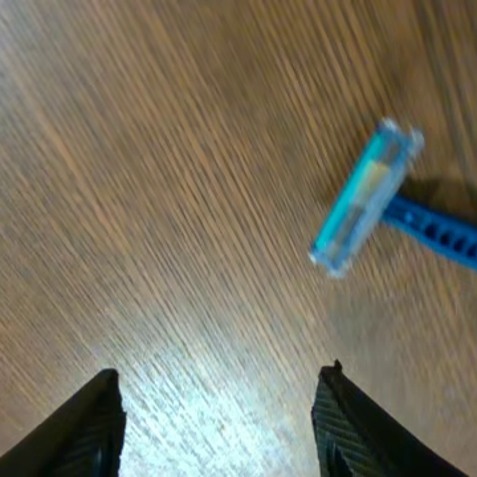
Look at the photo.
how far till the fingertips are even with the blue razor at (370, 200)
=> Around 3.5 centimeters to go.
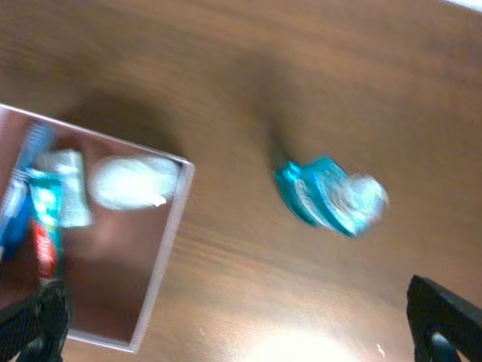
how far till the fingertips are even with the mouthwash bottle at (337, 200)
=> Around 15.8 centimeters to go.
